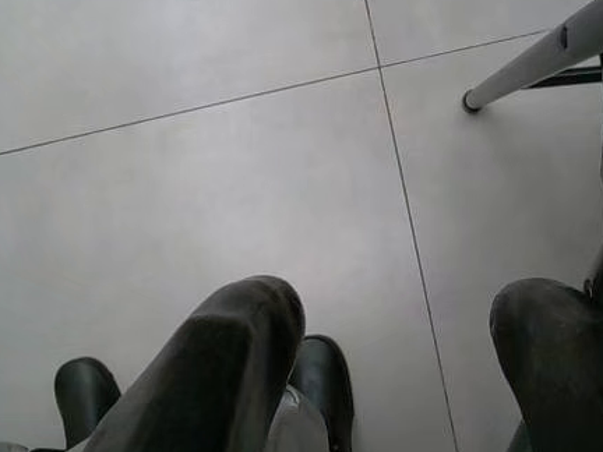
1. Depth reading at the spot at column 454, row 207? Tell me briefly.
Relative to the camera, the spot at column 454, row 207 sits at a depth of 0.631m.
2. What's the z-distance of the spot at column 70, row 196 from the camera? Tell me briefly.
The depth of the spot at column 70, row 196 is 0.711m.
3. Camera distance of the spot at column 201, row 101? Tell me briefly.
From where the picture was taken, the spot at column 201, row 101 is about 0.693m away.
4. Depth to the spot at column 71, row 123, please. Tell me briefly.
The range from the camera to the spot at column 71, row 123 is 0.718m.
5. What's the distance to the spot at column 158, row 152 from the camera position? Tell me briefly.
From where the picture was taken, the spot at column 158, row 152 is about 0.697m away.
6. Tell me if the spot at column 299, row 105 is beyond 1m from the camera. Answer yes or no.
No
